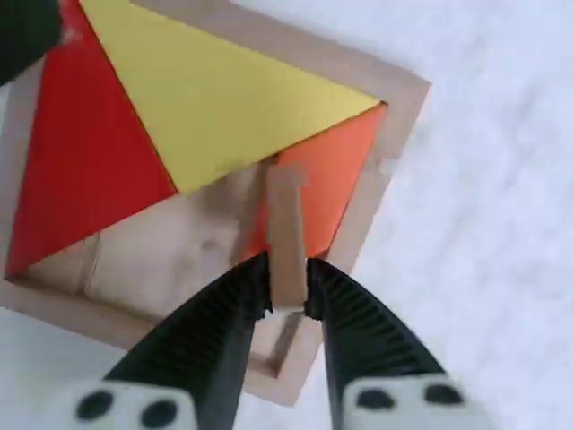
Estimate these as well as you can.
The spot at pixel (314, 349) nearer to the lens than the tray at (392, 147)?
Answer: no
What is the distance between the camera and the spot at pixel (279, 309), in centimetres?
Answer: I'd estimate 11.7 cm.
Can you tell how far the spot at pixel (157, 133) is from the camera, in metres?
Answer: The camera is 0.123 m from the spot at pixel (157, 133).
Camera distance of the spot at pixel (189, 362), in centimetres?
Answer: The spot at pixel (189, 362) sits about 8.7 cm away.
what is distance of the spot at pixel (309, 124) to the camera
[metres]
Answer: Depth: 0.121 m.
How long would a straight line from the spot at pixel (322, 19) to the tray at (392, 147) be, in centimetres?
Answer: About 4.4 cm.
